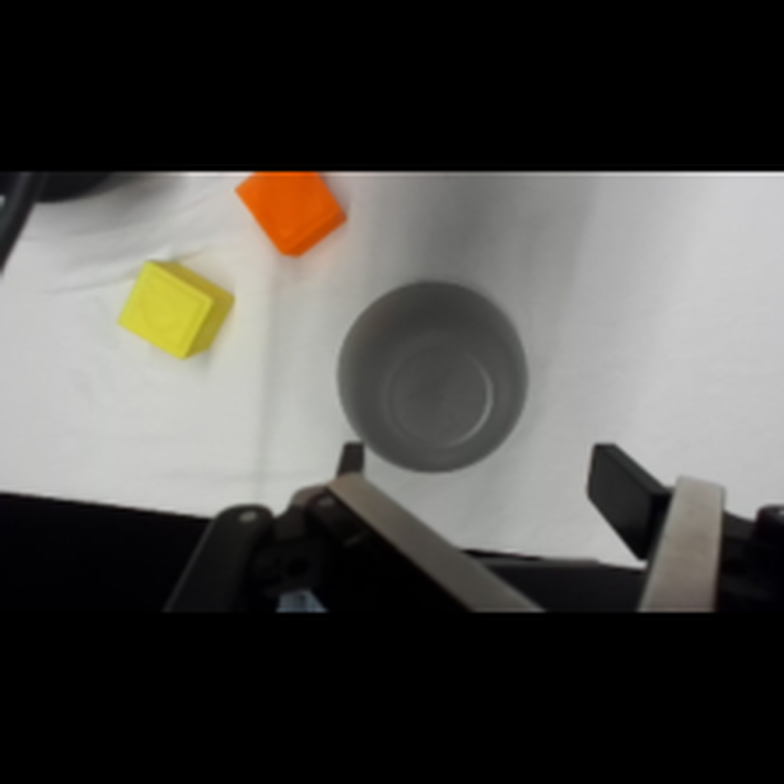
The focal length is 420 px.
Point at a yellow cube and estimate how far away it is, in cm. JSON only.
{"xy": [173, 309], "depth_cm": 32.1}
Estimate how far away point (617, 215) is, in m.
0.360
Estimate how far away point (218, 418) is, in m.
0.395
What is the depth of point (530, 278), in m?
0.371
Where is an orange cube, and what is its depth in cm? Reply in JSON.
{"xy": [292, 211], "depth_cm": 30.4}
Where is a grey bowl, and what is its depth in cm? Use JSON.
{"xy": [432, 376], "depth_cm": 33.7}
